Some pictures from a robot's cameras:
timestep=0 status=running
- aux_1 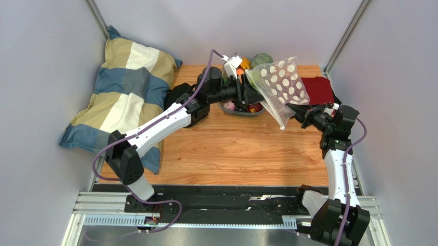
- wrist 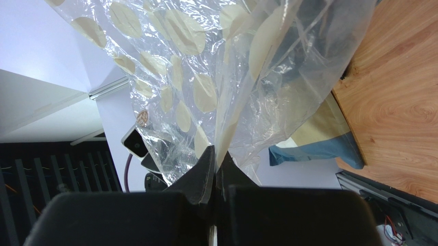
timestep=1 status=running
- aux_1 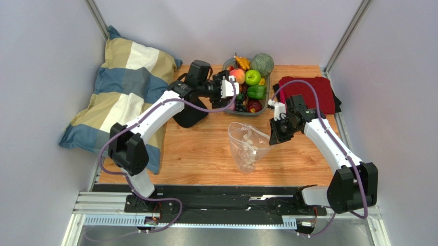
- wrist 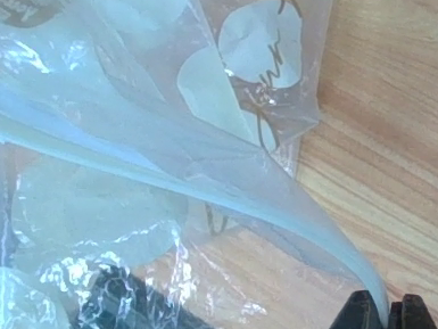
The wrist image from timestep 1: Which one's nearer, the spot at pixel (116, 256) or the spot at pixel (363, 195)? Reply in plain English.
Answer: Closer: the spot at pixel (363, 195)
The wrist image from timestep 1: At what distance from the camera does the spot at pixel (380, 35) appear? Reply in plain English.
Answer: 23.6 cm from the camera.
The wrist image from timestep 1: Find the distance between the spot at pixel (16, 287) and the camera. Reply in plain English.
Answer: Estimated at 36.3 cm.
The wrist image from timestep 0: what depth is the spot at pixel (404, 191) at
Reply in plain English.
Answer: 47.2 cm, roughly.
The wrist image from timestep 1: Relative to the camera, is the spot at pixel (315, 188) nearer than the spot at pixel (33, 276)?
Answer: Yes.
